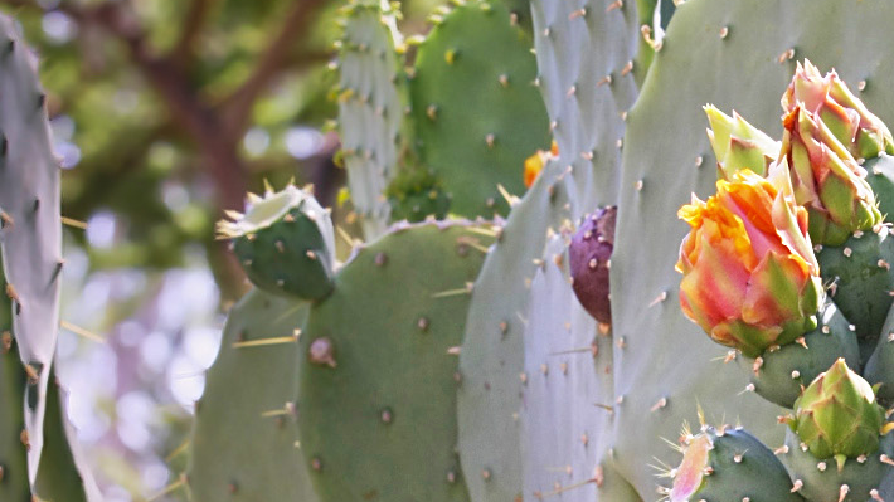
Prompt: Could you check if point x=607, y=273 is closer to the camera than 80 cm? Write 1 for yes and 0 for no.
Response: 0

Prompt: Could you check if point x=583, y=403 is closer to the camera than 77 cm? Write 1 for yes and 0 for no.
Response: 0

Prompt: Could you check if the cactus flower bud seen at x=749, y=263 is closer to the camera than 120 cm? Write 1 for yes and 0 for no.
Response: 1

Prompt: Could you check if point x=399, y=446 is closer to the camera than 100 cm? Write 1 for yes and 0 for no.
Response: 0

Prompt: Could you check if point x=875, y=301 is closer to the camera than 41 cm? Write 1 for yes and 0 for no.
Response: 0

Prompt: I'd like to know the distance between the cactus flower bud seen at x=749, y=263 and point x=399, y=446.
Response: roughly 536 mm

